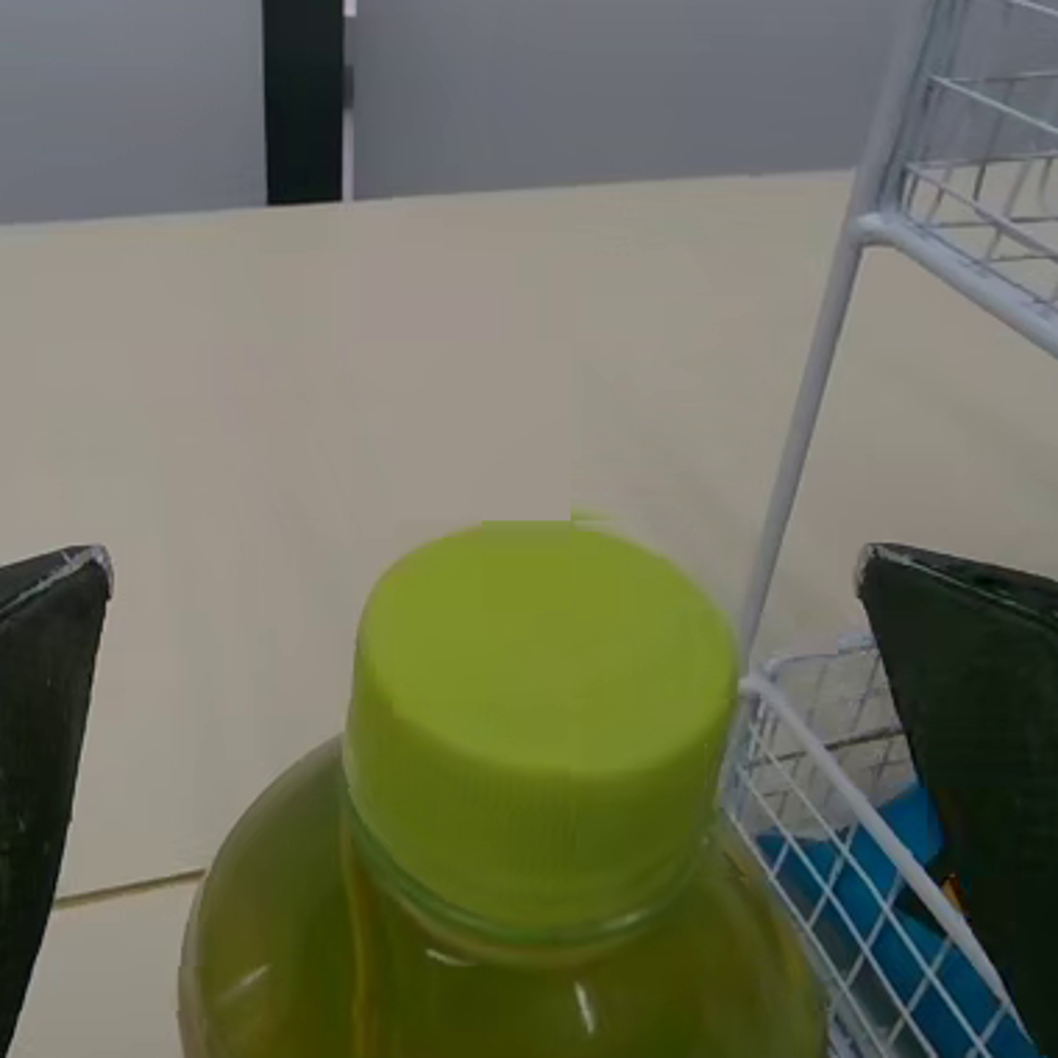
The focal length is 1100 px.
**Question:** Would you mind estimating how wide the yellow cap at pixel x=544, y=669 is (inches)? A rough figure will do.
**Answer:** 1

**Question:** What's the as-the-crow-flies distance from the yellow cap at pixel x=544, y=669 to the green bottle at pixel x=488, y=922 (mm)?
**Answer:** 18

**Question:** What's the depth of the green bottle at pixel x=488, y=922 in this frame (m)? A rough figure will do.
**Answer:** 0.07

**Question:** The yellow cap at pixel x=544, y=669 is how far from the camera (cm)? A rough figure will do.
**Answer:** 7

